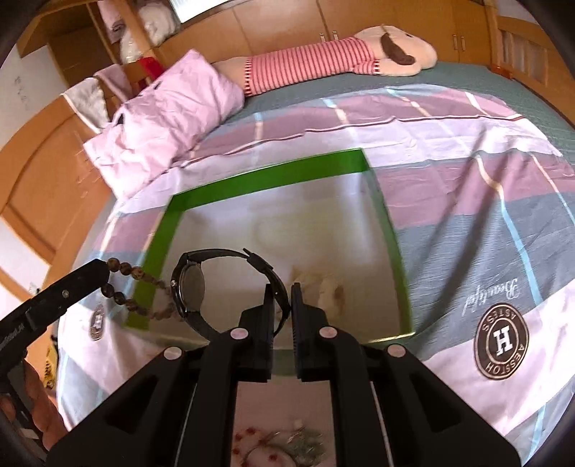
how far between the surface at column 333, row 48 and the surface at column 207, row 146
63.5 cm.
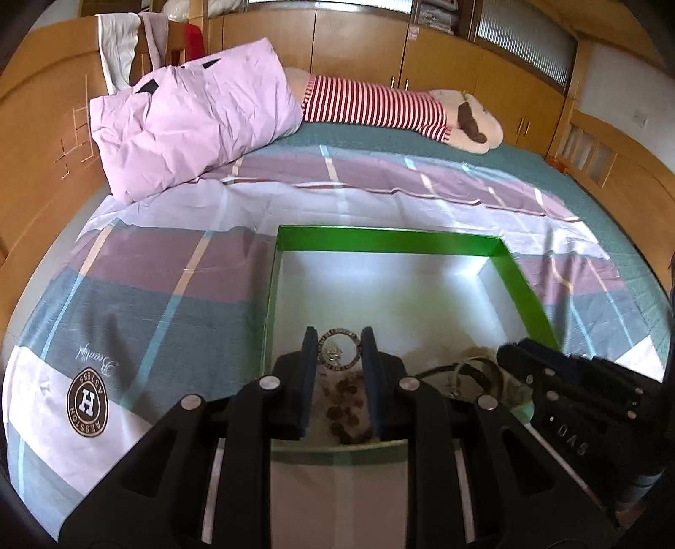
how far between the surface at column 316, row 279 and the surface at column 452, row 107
88.4 cm.
